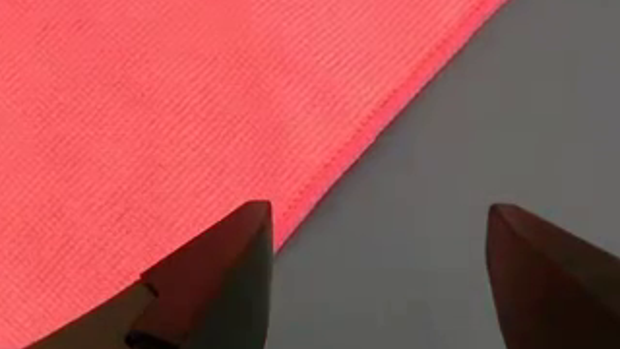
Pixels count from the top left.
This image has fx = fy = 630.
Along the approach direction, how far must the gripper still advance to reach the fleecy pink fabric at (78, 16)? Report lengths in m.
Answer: 0.085 m
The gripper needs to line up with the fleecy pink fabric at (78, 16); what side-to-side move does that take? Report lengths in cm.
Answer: Left 8.1 cm
